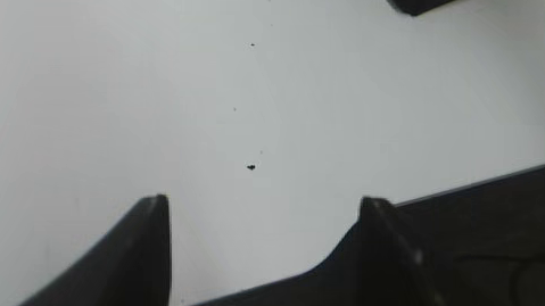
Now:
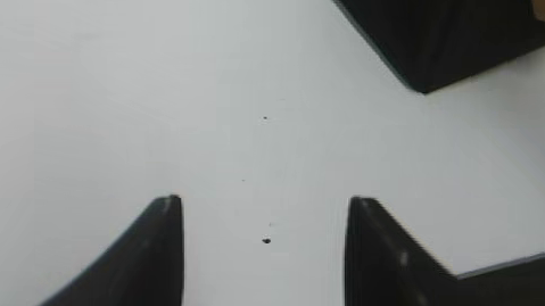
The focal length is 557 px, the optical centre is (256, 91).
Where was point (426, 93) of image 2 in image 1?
[416, 15]
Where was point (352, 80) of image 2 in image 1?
[342, 3]
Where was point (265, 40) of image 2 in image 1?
out of view
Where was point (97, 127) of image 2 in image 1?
[82, 58]
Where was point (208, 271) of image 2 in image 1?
[199, 197]
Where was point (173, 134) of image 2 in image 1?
[160, 64]
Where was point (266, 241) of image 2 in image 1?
[251, 168]
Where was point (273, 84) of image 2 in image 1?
[261, 9]
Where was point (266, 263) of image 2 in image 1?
[255, 189]
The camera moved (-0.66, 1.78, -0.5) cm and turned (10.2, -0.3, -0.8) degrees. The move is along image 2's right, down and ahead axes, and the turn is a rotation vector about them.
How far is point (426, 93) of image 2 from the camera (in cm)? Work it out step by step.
Match in image 1: (416, 15)
Lens distortion: small
Corrected for the turn = (416, 15) rotated by (-10.2, 0.3, 0.8) degrees = (418, 117)
Parallax in y = 117 - 93 = 24 px
Pixels from centre = 117 - 91 = 26 px
Depth = (focal length * move down - pixels from centre * move ahead) / parallax = (557 * 1.78 - 26 * (-0.5)) / 24 = (991.46 - (-13)) / 24 = 1004.46 / 24 = 41.9 cm
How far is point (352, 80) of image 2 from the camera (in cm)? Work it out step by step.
Match in image 1: (342, 3)
Lens distortion: small
Corrected for the turn = (342, 3) rotated by (-10.2, 0.3, 0.8) degrees = (344, 104)
Parallax in y = 104 - 80 = 24 px
Pixels from centre = 104 - 91 = 13 px
Depth = (focal length * move down - pixels from centre * move ahead) / parallax = (557 * 1.78 - 13 * (-0.5)) / 24 = (991.46 - (-6.5)) / 24 = 997.96 / 24 = 41.6 cm
